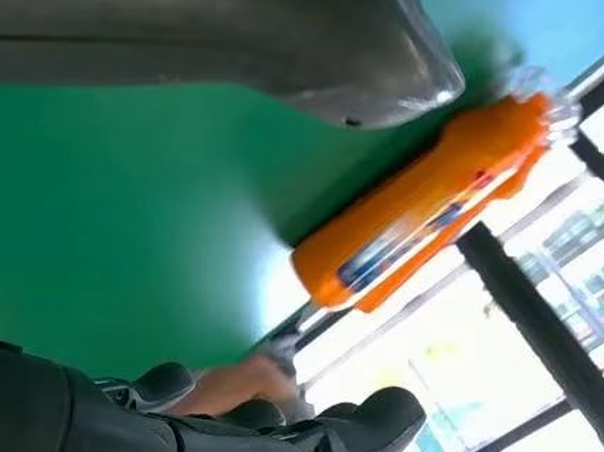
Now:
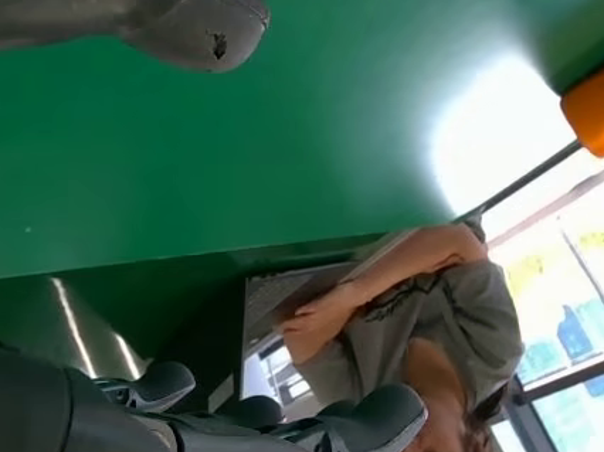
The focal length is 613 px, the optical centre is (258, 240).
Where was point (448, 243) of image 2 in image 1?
[253, 381]
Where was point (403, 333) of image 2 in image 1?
out of view
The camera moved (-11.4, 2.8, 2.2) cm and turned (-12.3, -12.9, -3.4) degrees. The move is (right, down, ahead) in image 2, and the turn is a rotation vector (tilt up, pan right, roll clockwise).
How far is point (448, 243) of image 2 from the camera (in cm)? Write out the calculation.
In image 1: (253, 381)
Lens distortion: small
With the camera's turn undone = (253, 381) rotated by (12.3, 12.9, 3.4) degrees = (387, 252)
Disparity in x = 387 - 448 = -61 px
Pixels from centre = 387 - 258 = 129 px
Depth = (focal length × move right - pixels from centre × move ahead) / disparity = (613 × (-11.4) - 129 × 2.2) / (-61) = (-6988.2 - 283.8) / (-61) = -7272 / (-61) = 119.2 cm
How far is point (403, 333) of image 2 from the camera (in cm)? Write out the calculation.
In image 1: out of view, so can't triangulate
Depth ≈ 120.8 cm
